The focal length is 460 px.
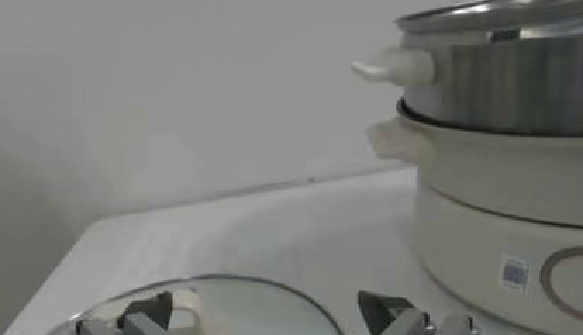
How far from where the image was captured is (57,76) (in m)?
0.637

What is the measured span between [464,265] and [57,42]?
585mm

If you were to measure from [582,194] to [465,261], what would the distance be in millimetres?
98

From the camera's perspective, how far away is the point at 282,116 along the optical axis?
681 mm

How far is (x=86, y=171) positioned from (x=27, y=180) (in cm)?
9.6

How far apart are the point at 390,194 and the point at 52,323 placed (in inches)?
17.00

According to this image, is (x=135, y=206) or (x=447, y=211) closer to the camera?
(x=447, y=211)

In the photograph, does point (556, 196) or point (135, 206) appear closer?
point (556, 196)

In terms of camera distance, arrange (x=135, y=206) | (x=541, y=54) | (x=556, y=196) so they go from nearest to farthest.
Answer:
1. (x=541, y=54)
2. (x=556, y=196)
3. (x=135, y=206)

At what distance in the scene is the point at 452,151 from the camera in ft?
1.105

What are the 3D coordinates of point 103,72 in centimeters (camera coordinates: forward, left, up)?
(64.2, 26.9, 13.6)

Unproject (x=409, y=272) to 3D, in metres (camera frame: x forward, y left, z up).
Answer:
(0.439, -0.108, -0.098)

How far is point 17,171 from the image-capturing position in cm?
67.0

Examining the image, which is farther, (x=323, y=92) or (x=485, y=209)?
(x=323, y=92)

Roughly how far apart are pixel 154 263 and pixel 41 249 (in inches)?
12.30

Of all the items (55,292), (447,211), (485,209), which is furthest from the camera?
(55,292)

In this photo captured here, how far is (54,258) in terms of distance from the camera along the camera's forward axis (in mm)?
713

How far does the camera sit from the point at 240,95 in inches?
26.27

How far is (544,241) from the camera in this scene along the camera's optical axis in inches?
11.89

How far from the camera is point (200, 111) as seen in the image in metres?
0.669

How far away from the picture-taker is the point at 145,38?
634mm

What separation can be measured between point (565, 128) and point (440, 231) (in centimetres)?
12.9

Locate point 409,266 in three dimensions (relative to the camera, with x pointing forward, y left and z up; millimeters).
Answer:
(450, -110, -95)
